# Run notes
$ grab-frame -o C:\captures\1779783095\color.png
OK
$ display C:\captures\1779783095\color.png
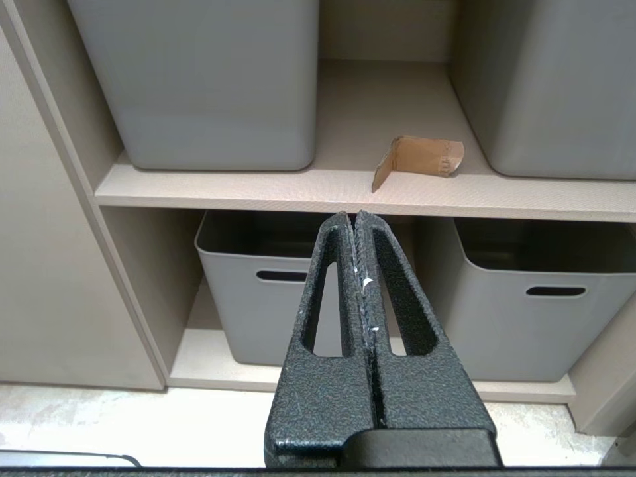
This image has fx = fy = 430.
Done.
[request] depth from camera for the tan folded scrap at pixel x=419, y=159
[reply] approximately 0.524 meters
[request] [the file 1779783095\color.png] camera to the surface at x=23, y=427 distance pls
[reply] approximately 0.742 meters
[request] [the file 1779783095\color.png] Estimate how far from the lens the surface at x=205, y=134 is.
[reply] approximately 0.493 meters
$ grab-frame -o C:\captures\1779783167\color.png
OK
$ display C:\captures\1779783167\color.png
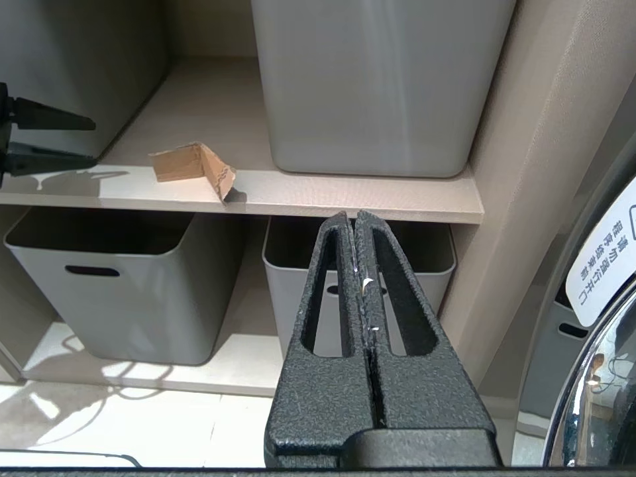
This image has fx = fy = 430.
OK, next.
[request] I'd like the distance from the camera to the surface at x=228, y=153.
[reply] approximately 0.558 meters
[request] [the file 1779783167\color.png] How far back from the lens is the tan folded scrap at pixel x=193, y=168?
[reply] approximately 0.523 meters
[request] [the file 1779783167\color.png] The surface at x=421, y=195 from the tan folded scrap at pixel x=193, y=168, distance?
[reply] approximately 0.274 meters
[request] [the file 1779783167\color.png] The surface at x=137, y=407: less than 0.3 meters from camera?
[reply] no
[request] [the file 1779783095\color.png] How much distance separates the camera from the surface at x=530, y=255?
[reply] approximately 0.914 meters
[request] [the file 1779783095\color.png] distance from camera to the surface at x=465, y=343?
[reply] approximately 0.680 meters
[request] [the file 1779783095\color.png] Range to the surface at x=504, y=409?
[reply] approximately 0.760 meters
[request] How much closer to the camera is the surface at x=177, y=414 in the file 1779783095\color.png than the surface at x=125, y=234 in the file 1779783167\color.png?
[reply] 0.153 meters
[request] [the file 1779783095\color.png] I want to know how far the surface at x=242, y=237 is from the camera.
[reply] approximately 0.849 meters
